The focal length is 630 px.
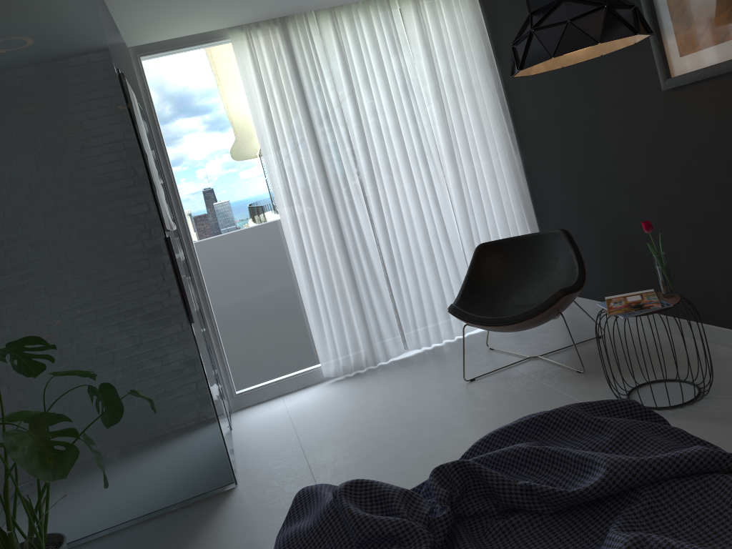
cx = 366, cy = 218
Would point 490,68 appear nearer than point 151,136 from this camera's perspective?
No

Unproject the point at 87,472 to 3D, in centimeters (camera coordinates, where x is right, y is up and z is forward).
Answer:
(-130, -119, 295)

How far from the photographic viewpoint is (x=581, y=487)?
49.2 inches

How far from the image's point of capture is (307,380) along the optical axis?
4397 millimetres

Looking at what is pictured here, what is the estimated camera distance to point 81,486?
294 centimetres

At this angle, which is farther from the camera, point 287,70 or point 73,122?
point 287,70

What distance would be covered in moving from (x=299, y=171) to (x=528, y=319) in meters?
1.83

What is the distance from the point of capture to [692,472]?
1200mm

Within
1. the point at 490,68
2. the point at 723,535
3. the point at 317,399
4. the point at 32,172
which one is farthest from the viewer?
the point at 490,68

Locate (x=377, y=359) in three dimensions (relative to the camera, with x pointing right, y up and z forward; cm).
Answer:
(8, -99, 445)

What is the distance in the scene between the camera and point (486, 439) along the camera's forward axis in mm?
1546

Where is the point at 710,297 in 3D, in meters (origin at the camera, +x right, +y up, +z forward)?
(1.76, -0.40, 3.22)

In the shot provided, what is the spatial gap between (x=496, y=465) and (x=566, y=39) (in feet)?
5.74

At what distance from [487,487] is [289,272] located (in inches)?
126

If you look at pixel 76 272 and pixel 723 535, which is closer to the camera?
pixel 723 535

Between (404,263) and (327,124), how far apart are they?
1.12 m

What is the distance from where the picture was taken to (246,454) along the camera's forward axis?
11.4ft

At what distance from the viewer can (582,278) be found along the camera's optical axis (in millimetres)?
3554

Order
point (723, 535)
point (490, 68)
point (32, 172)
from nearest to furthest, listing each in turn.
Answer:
point (723, 535) → point (32, 172) → point (490, 68)

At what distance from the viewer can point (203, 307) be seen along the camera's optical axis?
13.9 ft

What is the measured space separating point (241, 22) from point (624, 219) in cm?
269

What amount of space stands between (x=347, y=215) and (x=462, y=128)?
3.48ft

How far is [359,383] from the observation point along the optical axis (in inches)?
164
